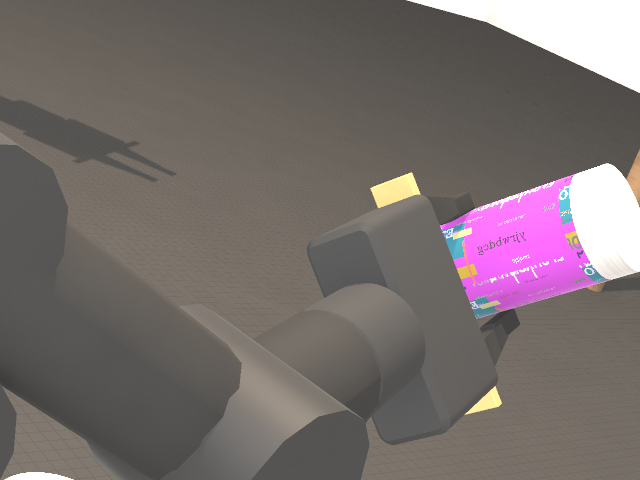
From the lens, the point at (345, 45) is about 266.8 centimetres away.
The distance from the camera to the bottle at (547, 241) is 58.0 centimetres.
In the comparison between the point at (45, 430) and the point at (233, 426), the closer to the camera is the point at (233, 426).
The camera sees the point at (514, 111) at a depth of 262.9 centimetres.
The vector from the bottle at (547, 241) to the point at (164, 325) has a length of 26.2 centimetres.
